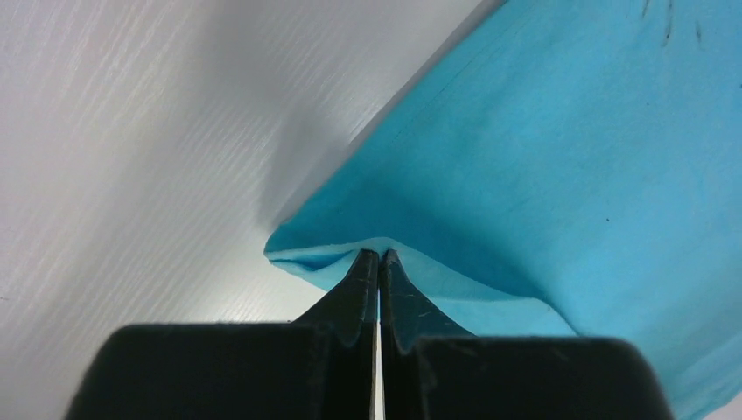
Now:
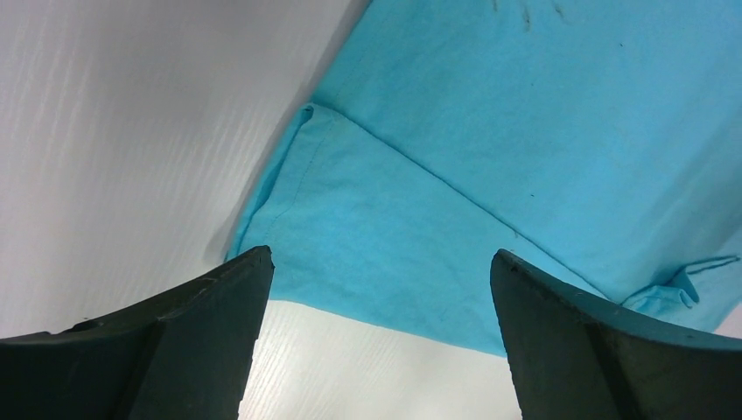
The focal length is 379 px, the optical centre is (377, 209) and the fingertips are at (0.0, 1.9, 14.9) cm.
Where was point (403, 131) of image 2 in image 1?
[517, 117]
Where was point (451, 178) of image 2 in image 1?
[542, 181]
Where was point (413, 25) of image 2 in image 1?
[559, 15]
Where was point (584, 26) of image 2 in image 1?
[715, 56]
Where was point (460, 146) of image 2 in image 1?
[562, 149]
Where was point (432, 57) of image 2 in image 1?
[564, 51]
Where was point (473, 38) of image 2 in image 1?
[612, 39]
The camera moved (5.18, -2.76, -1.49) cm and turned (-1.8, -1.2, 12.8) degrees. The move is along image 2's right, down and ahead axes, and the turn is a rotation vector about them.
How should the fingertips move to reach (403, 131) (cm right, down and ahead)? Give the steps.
Same point in image 1: (517, 117)
Lens distortion: small
Corrected for the turn = (517, 117) rotated by (1.8, 1.2, -12.8) degrees = (502, 73)
Disparity in x = 502 − 403 = 99 px
Pixels from centre = 502 − 377 = 125 px
Depth = (focal length × move right − pixels from centre × move ahead) / disparity = (379 × 5.18 − 125 × (-1.49)) / 99 = (1963.22 − (-186.25)) / 99 = 2149.47 / 99 = 21.7 cm
Right of the camera = (x − centre x) × depth / focal length = (403 − 377) × 21.7 / 379 = 1.5 cm
Down from the camera = (y − centre y) × depth / focal length = (131 − 209) × 21.7 / 379 = -4.5 cm
Offset = (right, down, depth) − fingertips = (1.5, -4.5, 21.7) − (0.0, 1.9, 14.9) = (1.5, -6.4, 6.8) cm
Between the fingers? no
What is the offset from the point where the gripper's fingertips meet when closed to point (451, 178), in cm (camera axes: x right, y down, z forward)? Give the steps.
Same point in image 1: (542, 181)
Lens distortion: small
Corrected for the turn = (542, 181) rotated by (1.8, 1.2, -12.8) degrees = (540, 131)
Disparity in x = 540 − 451 = 89 px
Pixels from centre = 540 − 377 = 163 px
Depth = (focal length × move right − pixels from centre × move ahead) / disparity = (379 × 5.18 − 163 × (-1.49)) / 89 = (1963.22 − (-242.87)) / 89 = 2206.09 / 89 = 24.8 cm
Right of the camera = (x − centre x) × depth / focal length = (451 − 377) × 24.8 / 379 = 4.8 cm
Down from the camera = (y − centre y) × depth / focal length = (178 − 209) × 24.8 / 379 = -2.0 cm
Offset = (right, down, depth) − fingertips = (4.8, -2.0, 24.8) − (0.0, 1.9, 14.9) = (4.8, -3.9, 9.9) cm
Between the fingers? no
